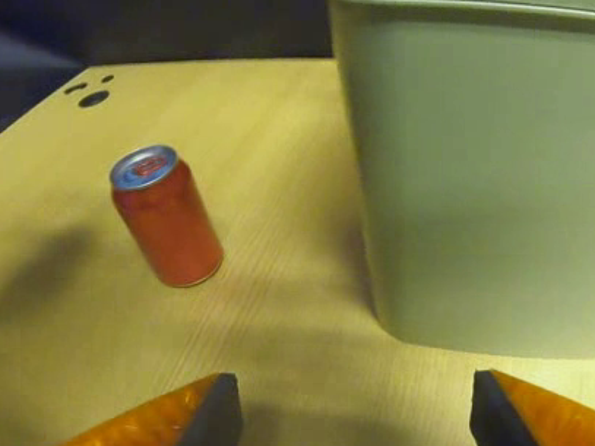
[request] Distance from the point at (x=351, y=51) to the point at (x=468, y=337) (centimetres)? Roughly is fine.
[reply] ~21 cm
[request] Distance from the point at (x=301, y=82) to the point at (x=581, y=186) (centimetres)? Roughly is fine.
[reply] ~51 cm
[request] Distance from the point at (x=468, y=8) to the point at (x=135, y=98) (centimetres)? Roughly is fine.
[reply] ~66 cm
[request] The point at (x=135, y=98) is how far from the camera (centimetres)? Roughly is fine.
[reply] Estimated at 69 cm.
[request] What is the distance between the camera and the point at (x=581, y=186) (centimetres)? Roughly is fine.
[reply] The camera is 16 cm from the point at (x=581, y=186).
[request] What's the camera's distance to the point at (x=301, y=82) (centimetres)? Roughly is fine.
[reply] Looks like 62 cm.
